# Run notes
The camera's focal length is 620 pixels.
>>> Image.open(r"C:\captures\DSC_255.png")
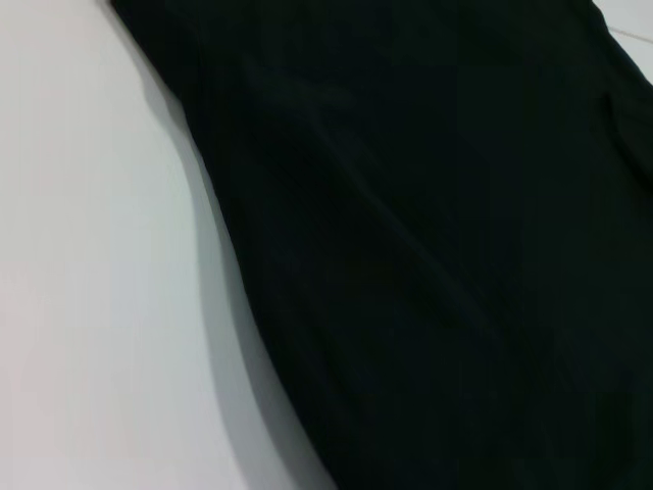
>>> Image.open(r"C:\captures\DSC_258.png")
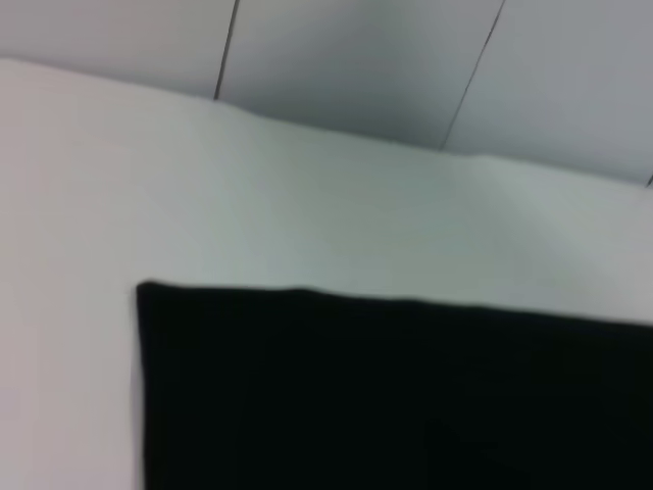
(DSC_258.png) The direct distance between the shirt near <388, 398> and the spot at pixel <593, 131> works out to 71.5 centimetres.
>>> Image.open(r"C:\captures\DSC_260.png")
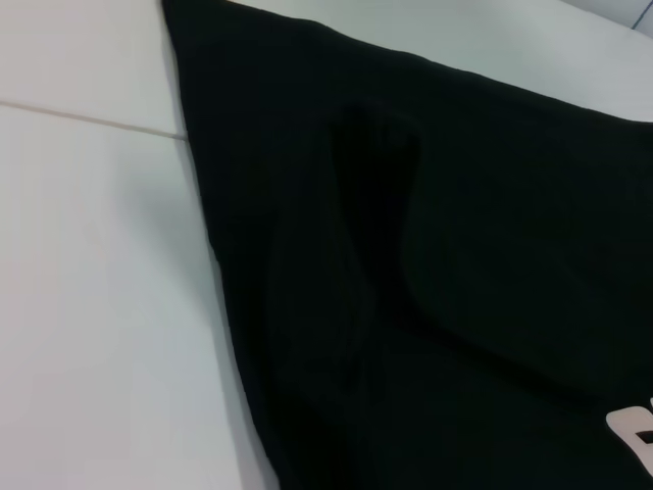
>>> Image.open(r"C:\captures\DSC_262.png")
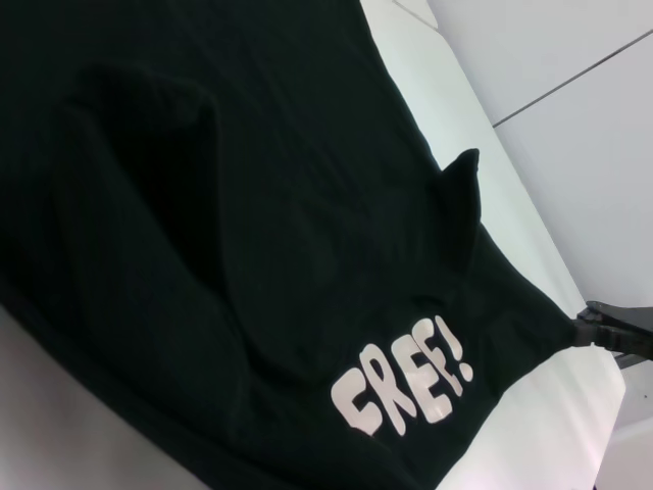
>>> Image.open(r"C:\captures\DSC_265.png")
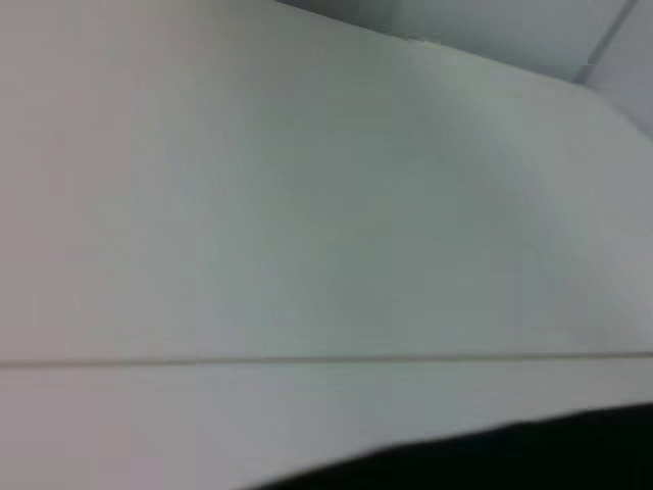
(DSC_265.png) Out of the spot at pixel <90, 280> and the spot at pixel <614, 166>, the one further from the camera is the spot at pixel <614, 166>.
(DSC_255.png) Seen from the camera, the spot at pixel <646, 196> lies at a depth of 46.2 centimetres.
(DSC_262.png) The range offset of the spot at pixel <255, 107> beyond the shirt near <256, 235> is 6.0 centimetres.
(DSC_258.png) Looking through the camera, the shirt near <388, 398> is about 38.5 centimetres away.
